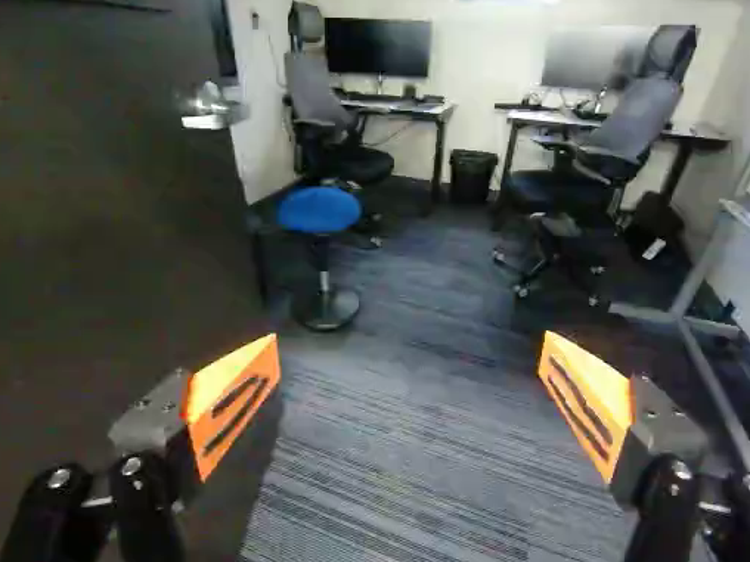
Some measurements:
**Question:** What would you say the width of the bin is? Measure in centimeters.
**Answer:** My estimate is 31 centimetres.

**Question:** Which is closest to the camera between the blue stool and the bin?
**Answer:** Closer: the blue stool

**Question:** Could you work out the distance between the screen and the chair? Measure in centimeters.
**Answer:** approx 89 centimetres

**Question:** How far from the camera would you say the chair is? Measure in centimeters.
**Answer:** It's about 202 centimetres away.

